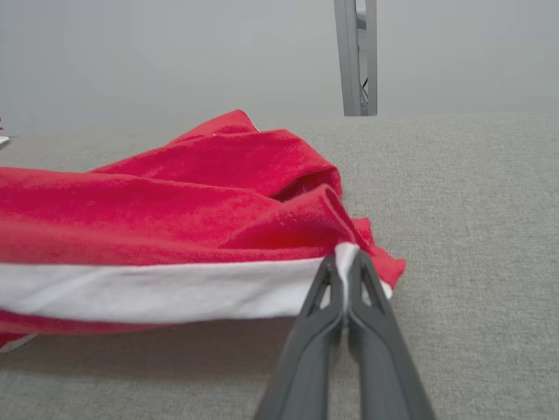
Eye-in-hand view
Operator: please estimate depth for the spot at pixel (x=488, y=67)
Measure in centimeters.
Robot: Approx. 53.0 centimeters
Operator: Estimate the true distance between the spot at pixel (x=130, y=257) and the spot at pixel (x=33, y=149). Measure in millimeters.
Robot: Approx. 387 millimeters
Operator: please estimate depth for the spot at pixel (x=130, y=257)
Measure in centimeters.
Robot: Approx. 14.6 centimeters
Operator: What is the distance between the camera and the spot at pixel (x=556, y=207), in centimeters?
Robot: Approx. 20.1 centimeters
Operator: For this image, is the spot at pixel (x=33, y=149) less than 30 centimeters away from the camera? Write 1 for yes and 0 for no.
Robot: 0
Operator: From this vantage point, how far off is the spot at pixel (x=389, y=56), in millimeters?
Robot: Approx. 578 millimeters
